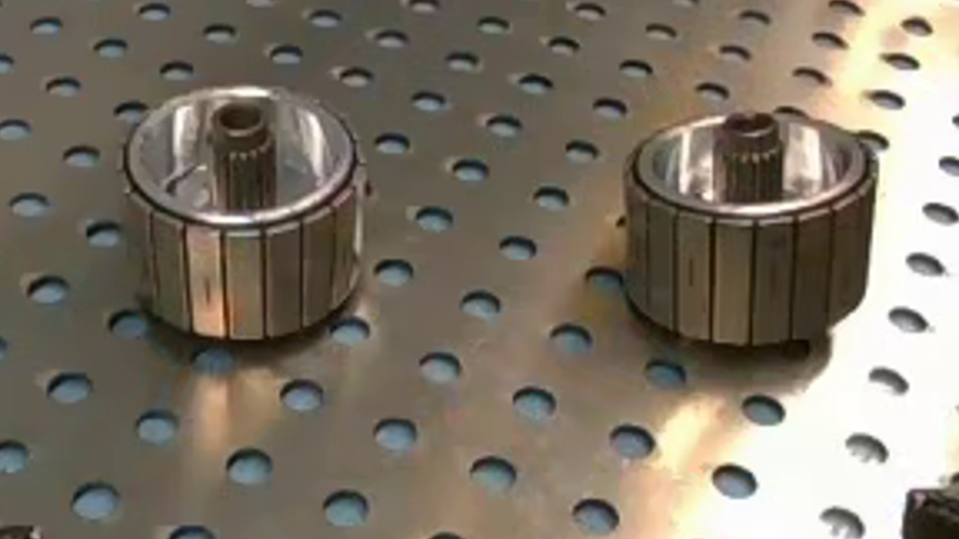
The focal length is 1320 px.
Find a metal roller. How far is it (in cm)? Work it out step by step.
Location: (747, 207)
Endpoints: (627, 229), (870, 229)
Span in pixels = 870 − 627 = 243 px
Actual span ≈ 4.1 cm
Depth = focal length × actual span / span in pixels = 1320 × 4.1 / 243 = 22.3 cm
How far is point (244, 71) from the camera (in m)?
0.294
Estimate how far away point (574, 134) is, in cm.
28.3
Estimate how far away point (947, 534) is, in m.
0.100
